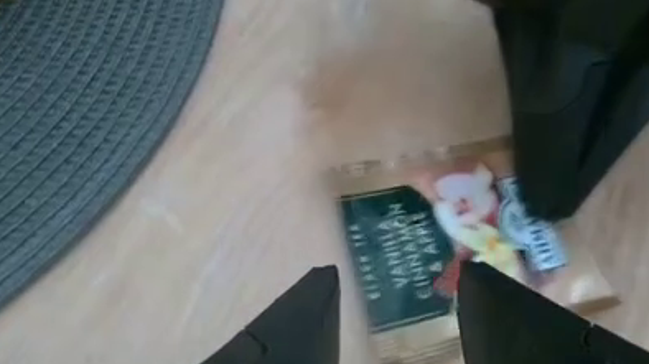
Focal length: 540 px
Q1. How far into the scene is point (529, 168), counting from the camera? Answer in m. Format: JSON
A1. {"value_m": 0.172}

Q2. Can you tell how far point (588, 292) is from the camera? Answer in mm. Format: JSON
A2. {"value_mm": 167}

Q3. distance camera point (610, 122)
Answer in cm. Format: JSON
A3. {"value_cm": 16.1}

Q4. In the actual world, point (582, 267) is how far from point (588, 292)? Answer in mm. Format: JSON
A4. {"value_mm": 8}

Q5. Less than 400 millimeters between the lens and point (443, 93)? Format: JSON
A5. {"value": true}

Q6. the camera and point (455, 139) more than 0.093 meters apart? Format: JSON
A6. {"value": true}

